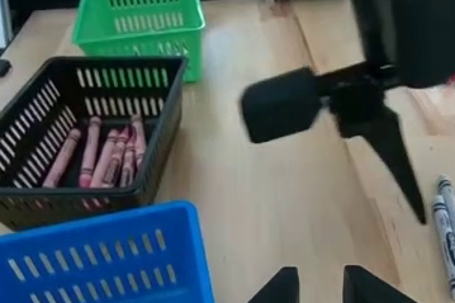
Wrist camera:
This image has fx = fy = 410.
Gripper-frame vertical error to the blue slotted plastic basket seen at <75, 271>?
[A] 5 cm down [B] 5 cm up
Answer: [A]
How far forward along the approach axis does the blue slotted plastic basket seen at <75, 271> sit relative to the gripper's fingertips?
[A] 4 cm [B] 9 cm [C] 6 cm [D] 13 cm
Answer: [B]
